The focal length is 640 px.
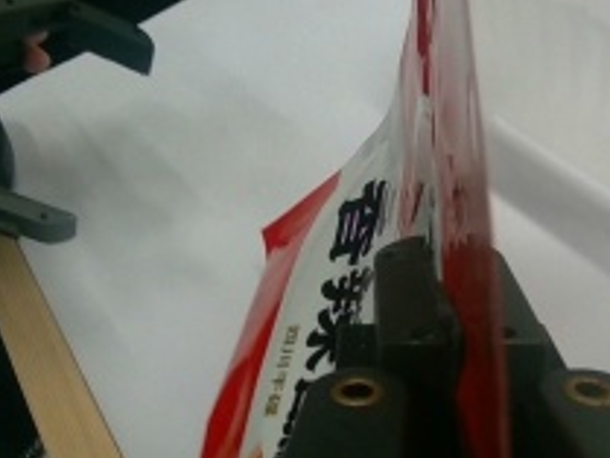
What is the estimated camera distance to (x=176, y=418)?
270 mm

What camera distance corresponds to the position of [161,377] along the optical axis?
11.19 inches

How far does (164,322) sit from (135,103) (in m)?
0.172

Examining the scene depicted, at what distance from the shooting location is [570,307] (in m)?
0.246

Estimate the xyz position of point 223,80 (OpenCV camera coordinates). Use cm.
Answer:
(-4.9, -9.3, 40.8)

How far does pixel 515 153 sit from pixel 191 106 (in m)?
0.200

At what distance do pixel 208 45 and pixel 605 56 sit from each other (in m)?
0.284

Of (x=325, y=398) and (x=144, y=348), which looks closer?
(x=325, y=398)

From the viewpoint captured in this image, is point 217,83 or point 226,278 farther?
point 217,83

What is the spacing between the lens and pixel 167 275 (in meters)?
0.320

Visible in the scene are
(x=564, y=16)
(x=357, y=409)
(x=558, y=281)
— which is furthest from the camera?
(x=558, y=281)

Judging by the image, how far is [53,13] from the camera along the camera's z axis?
31.0 centimetres

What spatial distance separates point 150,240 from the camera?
1.111ft

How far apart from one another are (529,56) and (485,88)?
50 millimetres

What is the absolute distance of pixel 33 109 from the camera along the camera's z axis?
44.1cm

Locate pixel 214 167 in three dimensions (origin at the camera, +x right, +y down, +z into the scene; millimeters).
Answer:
(-49, -34, 360)

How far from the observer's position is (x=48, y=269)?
34.5 cm

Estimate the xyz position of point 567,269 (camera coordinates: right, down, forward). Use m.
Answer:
(0.112, 0.017, 0.258)

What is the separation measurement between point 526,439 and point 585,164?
23.6 centimetres

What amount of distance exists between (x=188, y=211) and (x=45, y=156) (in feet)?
0.391

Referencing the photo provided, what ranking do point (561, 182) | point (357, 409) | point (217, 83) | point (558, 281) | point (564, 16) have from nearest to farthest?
point (357, 409), point (564, 16), point (558, 281), point (561, 182), point (217, 83)

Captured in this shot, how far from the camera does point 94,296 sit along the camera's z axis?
325 mm

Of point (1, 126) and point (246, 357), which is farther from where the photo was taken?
point (1, 126)
